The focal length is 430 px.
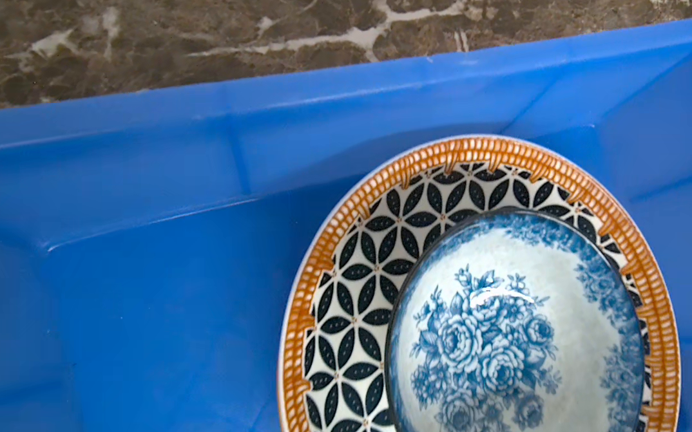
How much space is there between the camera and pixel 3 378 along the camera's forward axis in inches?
6.83

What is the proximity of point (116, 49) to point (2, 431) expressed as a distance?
0.18 meters

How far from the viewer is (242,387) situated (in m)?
0.23

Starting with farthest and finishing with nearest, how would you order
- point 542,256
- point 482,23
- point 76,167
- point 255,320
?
point 482,23 > point 255,320 > point 542,256 > point 76,167

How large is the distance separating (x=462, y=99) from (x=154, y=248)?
0.536 feet

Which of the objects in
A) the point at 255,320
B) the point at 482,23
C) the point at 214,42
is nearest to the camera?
the point at 255,320

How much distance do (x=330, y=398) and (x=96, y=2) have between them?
8.95 inches

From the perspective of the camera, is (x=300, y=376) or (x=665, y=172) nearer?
(x=300, y=376)

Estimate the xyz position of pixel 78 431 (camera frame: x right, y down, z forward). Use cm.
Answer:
(-11.5, 9.1, 21.1)

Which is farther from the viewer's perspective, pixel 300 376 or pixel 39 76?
pixel 39 76

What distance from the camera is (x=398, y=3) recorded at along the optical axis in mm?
294

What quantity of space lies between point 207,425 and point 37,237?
0.354 ft

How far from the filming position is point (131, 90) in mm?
257

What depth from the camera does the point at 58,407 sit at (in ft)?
0.66

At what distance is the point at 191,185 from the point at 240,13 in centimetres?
11.8

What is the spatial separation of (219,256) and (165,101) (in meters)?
0.10

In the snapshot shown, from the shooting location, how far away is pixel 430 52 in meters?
0.29

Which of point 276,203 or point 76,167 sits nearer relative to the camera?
point 76,167

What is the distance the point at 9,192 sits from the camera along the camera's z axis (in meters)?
0.17

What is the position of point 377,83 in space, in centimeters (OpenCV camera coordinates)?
(1.3, -4.6, 16.8)

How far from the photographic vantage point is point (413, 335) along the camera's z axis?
0.641 ft

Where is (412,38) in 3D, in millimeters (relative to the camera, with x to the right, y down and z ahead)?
(46, -108, 290)

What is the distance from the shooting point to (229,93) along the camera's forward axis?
0.16 metres
